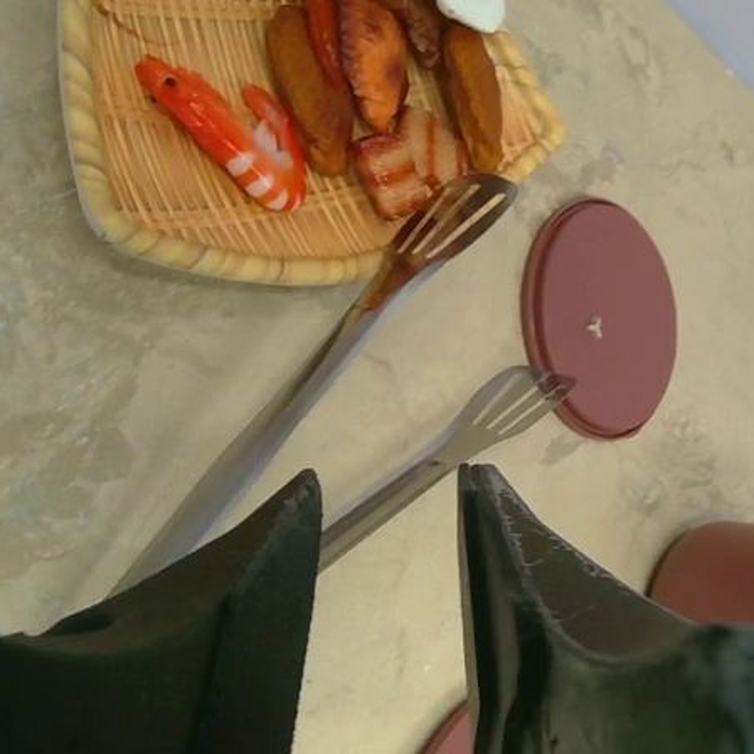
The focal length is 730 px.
Would the NumPy slice img[:, :img.shape[1] // 2] include the shrimp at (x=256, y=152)?
=> Yes
Which side of the gripper, left or right, faces toward the shrimp in the camera image?
=> Left
